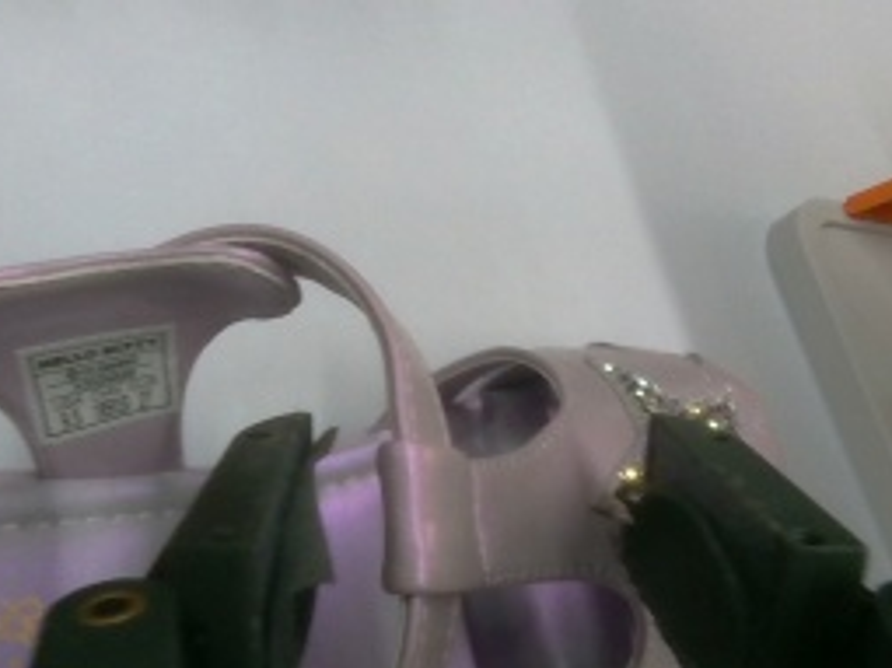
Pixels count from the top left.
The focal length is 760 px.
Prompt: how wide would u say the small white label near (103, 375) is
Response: around 0.7 in

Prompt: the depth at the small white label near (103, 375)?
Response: around 3.9 in

